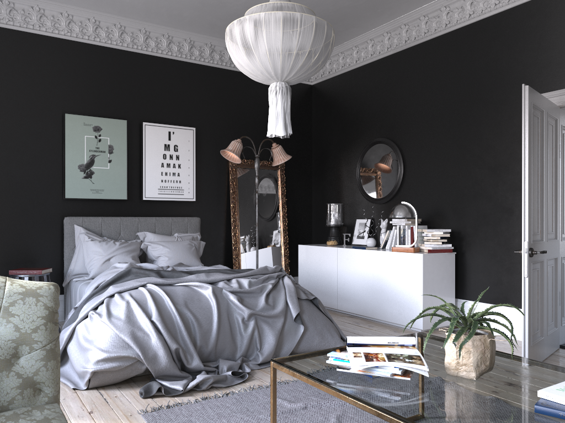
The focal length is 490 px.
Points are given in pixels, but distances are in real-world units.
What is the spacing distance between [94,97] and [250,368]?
4.18 meters

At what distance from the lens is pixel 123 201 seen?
21.3 ft

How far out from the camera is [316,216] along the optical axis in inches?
319

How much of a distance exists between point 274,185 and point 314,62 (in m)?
4.41

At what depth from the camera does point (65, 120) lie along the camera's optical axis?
19.9 ft

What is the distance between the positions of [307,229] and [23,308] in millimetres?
6119

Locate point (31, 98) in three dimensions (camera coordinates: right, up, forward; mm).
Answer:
(-3028, 1481, 5907)

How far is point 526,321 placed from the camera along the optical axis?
4.01 meters

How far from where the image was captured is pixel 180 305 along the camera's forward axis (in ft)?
13.4

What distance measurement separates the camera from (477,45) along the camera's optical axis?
5556 mm

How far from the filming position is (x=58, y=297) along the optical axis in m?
2.41

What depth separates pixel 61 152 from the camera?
6.09m

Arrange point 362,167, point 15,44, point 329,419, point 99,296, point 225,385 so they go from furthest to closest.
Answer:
1. point 362,167
2. point 15,44
3. point 99,296
4. point 225,385
5. point 329,419

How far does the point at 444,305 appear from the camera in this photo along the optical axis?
2404mm

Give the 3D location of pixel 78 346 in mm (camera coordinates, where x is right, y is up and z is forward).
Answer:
(-1633, -1000, 3908)

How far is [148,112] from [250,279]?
3269 mm

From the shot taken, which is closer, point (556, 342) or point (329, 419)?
point (329, 419)

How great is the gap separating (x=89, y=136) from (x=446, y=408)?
5659 millimetres

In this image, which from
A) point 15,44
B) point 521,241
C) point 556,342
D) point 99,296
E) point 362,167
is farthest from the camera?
point 362,167

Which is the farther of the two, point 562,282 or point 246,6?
point 246,6

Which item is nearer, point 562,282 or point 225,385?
point 225,385

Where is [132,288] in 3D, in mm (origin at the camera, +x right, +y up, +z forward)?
(-1290, -577, 4198)

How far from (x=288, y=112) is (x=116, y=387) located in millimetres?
2414
